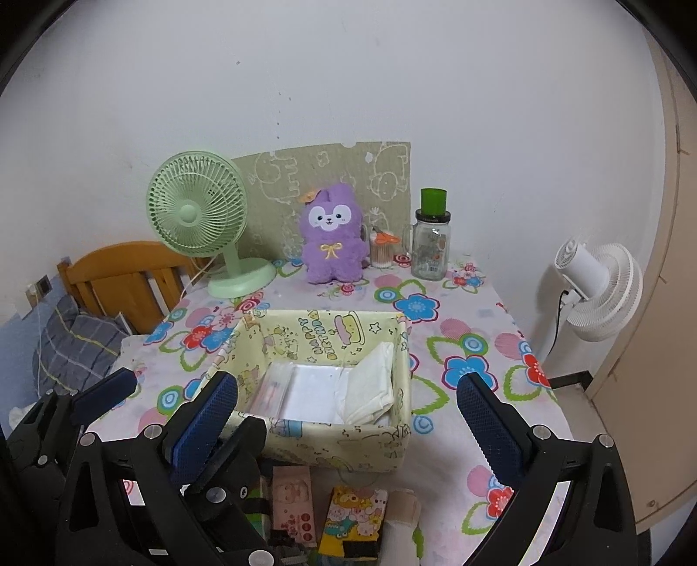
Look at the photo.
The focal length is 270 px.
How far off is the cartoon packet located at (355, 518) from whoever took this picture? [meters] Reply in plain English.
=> The cartoon packet located at (355, 518) lies at roughly 0.178 meters from the camera.
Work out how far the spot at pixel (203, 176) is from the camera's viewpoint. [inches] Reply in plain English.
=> The spot at pixel (203, 176) appears at a camera distance of 15.1 inches.
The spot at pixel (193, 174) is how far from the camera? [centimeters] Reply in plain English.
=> From where the picture was taken, the spot at pixel (193, 174) is about 37.7 centimeters away.
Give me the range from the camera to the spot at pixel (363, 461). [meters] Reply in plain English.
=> The spot at pixel (363, 461) is at a depth of 0.217 meters.
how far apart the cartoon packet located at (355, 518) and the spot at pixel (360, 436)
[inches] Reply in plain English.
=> Straight-line distance, the cartoon packet located at (355, 518) to the spot at pixel (360, 436): 3.5 inches.
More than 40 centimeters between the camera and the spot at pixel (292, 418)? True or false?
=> False.
